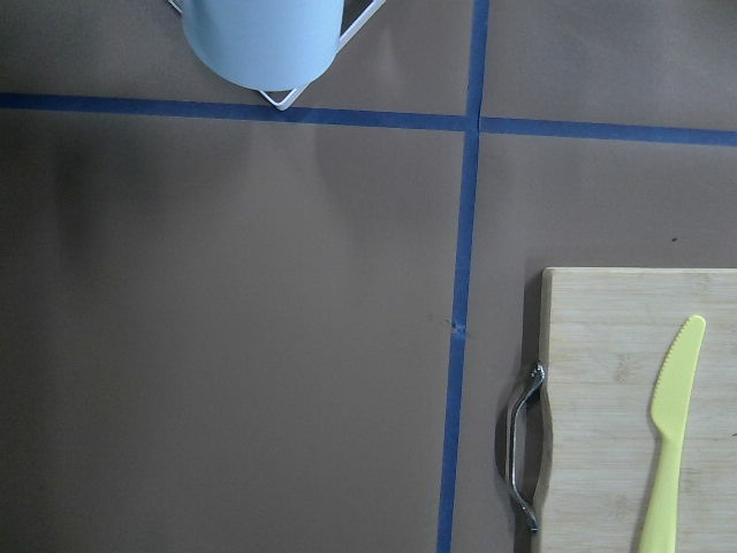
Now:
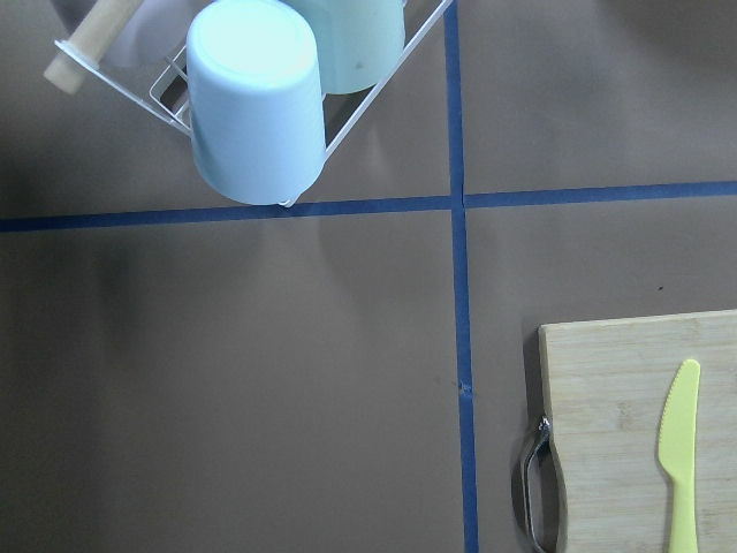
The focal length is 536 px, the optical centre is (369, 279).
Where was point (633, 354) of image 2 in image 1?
[640, 305]
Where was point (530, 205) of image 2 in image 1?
[550, 136]
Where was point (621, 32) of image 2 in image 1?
out of view
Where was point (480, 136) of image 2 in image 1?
[505, 52]
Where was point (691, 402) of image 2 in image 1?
[691, 359]
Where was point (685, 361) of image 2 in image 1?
[691, 316]
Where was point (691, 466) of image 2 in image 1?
[682, 423]
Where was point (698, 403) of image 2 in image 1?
[697, 361]
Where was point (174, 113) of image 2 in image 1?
out of view
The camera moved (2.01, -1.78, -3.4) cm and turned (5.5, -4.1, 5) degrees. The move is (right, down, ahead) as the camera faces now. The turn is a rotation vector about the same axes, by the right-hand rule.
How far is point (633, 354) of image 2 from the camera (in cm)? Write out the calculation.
Same point in image 1: (640, 305)
Lens distortion: small
Corrected for the turn = (640, 305) rotated by (-5.5, 4.1, -5) degrees = (696, 332)
Disparity in x = 696 - 633 = 63 px
Pixels from centre = 696 - 369 = 327 px
Depth = (focal length * move right - pixels from centre * move ahead) / disparity = (536 * 2.01 - 327 * (-3.4)) / 63 = (1077.36 - (-1111.8)) / 63 = 2189.16 / 63 = 34.7 cm
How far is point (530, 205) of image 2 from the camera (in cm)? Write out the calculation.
Same point in image 1: (550, 136)
Lens distortion: small
Corrected for the turn = (550, 136) rotated by (-5.5, 4.1, -5) degrees = (578, 170)
Disparity in x = 578 - 530 = 48 px
Pixels from centre = 578 - 369 = 209 px
Depth = (focal length * move right - pixels from centre * move ahead) / disparity = (536 * 2.01 - 209 * (-3.4)) / 48 = (1077.36 - (-710.6)) / 48 = 1787.96 / 48 = 37.2 cm
